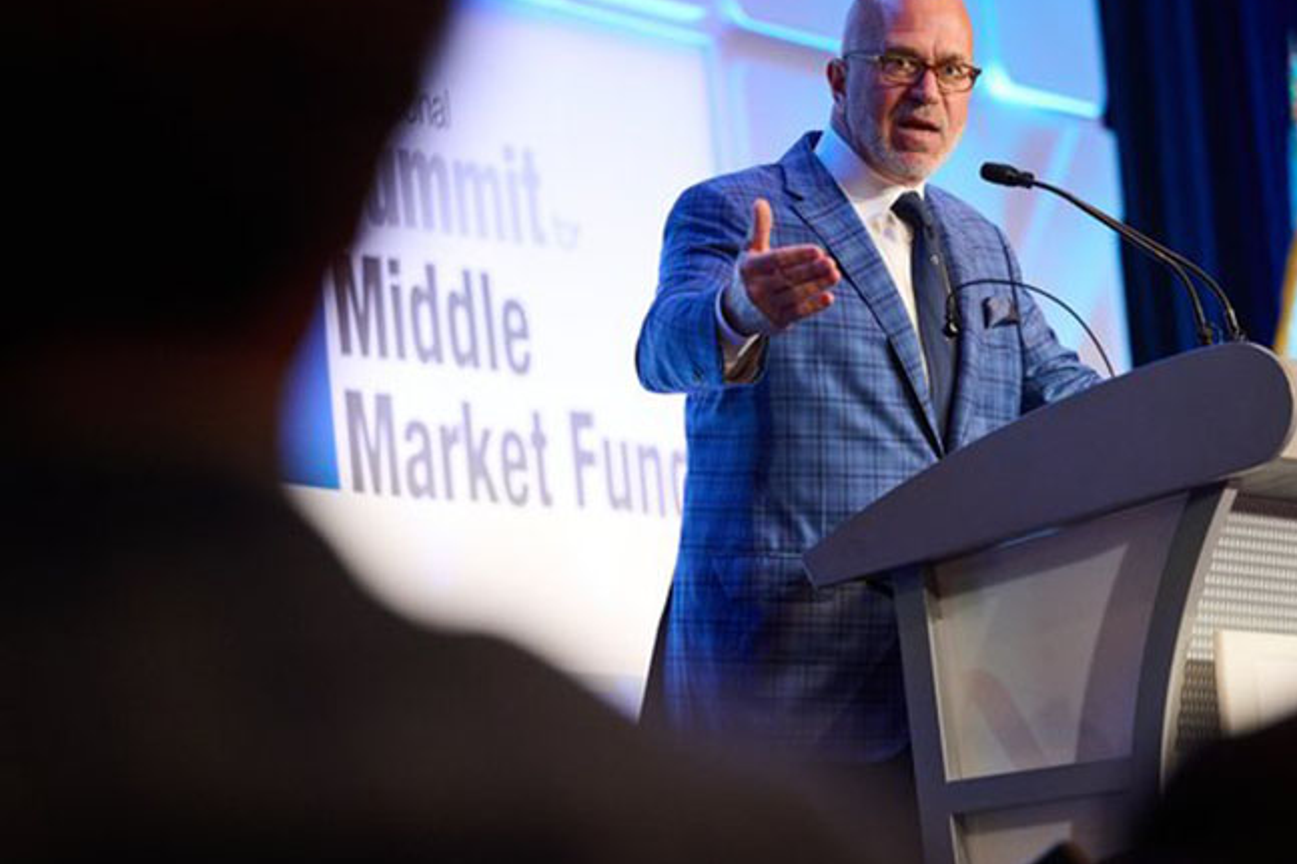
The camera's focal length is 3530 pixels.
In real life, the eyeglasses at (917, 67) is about 15 cm long.
